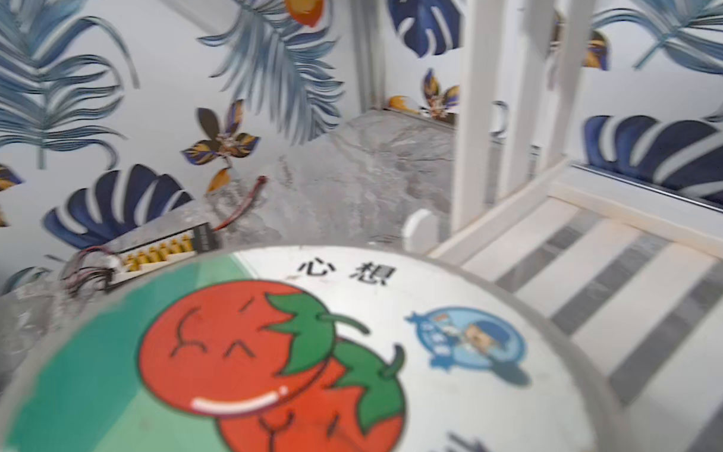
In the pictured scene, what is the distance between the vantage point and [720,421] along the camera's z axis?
0.161 metres

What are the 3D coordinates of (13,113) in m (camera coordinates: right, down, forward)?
(-0.436, -0.131, 0.459)

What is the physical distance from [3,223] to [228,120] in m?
0.349

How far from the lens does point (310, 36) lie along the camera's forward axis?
693 mm

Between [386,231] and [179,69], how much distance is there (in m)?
0.379

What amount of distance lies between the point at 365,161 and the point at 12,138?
0.476m

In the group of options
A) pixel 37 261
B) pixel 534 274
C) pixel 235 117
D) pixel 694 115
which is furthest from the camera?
pixel 235 117

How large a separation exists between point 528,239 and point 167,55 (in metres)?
0.541

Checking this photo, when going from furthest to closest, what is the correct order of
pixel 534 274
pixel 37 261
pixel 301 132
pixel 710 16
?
1. pixel 301 132
2. pixel 37 261
3. pixel 710 16
4. pixel 534 274

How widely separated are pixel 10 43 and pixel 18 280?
295 millimetres

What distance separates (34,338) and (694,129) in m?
0.753

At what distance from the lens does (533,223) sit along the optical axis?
10.17 inches

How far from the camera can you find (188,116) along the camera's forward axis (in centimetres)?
60.8

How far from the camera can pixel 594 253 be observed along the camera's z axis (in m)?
0.235

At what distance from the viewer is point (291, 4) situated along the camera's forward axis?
65.3cm

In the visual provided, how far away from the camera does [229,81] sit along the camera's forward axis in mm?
630

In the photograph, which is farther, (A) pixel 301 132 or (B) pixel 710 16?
(A) pixel 301 132

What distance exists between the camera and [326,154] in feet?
2.173

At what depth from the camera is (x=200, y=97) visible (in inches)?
24.02

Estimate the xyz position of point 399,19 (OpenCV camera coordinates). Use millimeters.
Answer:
(55, -314, 711)

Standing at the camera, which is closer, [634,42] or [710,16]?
[710,16]

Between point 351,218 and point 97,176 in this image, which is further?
point 97,176

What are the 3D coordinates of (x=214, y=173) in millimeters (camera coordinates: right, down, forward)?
(-255, -82, 666)
